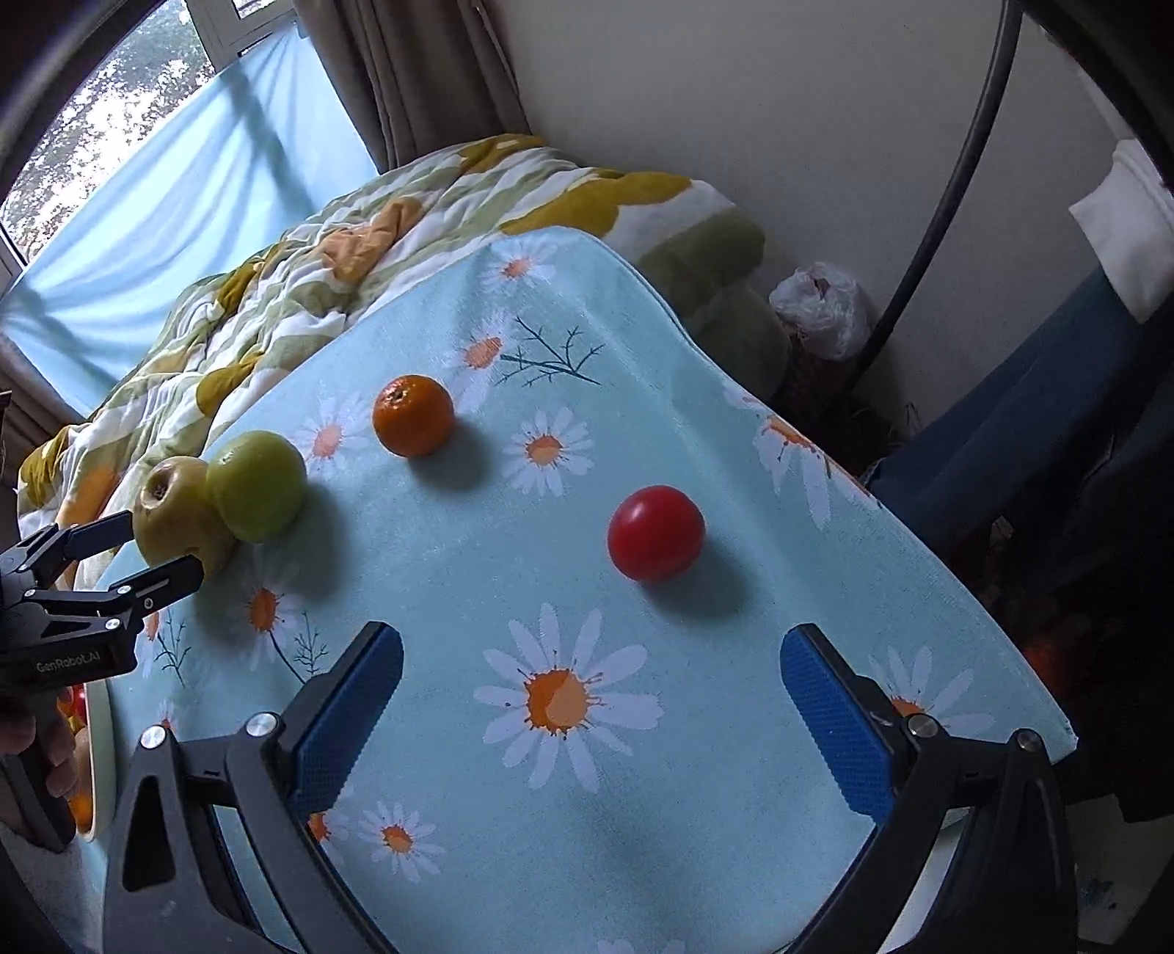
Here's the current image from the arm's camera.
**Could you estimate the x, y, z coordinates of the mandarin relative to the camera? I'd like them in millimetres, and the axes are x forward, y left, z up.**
(177, 74, 36)

